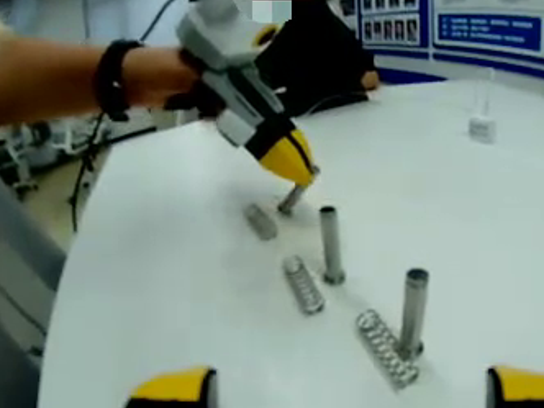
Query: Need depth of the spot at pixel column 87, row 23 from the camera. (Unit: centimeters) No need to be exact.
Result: approximately 350 centimeters
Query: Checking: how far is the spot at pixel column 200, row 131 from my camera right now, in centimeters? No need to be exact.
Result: approximately 71 centimeters
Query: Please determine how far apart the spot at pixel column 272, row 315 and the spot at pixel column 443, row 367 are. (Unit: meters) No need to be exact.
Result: approximately 0.11 meters
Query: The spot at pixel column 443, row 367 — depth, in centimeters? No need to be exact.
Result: approximately 16 centimeters
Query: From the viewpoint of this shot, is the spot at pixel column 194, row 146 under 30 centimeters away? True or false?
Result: false
